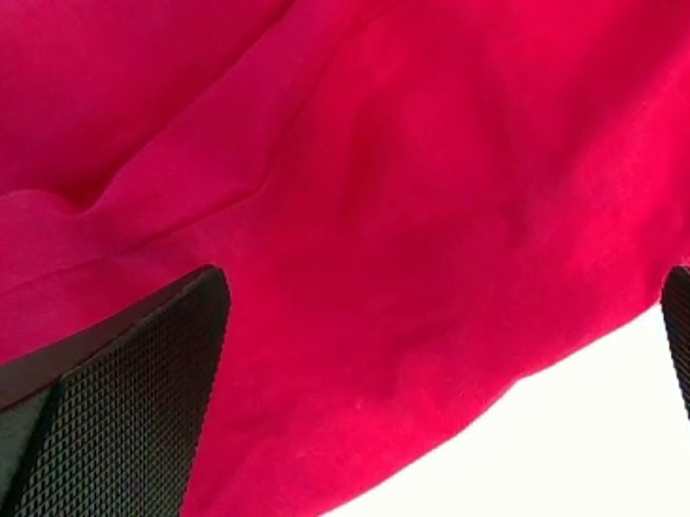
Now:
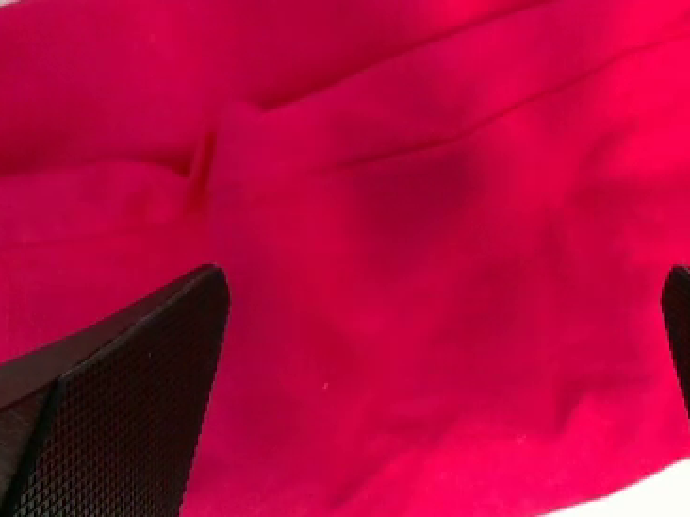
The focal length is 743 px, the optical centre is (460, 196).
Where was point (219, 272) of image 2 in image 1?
on the gripper
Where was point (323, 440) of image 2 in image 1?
hidden
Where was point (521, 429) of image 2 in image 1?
[359, 394]
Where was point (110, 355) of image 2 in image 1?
on the gripper
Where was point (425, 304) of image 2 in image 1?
[239, 311]
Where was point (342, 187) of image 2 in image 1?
[129, 231]
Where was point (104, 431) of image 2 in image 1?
on the gripper
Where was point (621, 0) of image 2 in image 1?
out of view
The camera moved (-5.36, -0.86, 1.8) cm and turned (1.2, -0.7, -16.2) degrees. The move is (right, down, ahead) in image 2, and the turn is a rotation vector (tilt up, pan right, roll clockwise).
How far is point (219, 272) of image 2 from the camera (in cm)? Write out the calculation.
Same point in image 1: it moves with the camera, so can't triangulate
Depth ≈ 14.7 cm
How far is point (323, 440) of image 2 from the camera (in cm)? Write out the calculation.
Same point in image 1: hidden, so can't triangulate
Depth ≈ 17.0 cm
